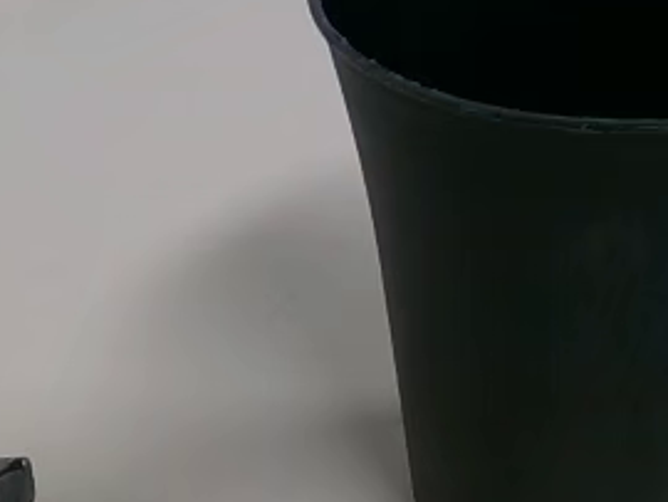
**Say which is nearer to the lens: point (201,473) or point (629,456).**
point (629,456)

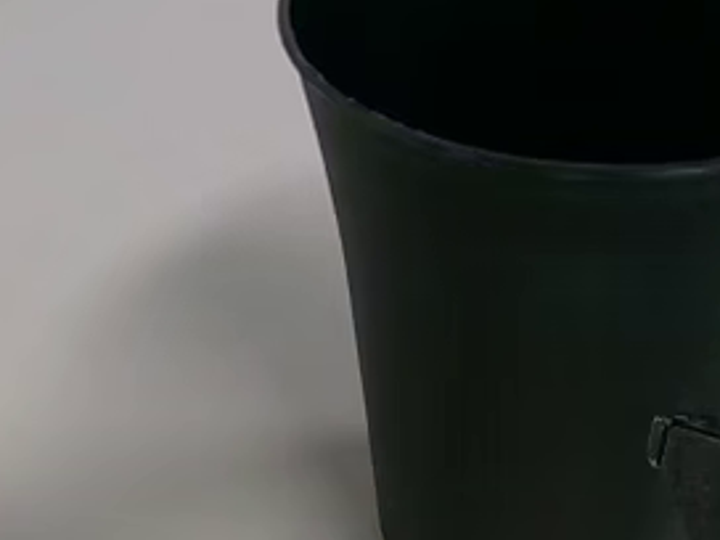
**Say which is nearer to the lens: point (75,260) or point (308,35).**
point (308,35)

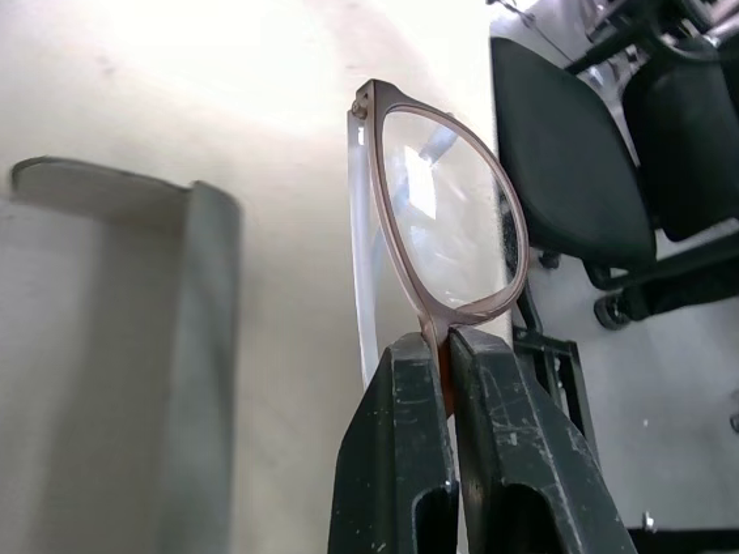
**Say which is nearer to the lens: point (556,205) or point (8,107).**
point (8,107)

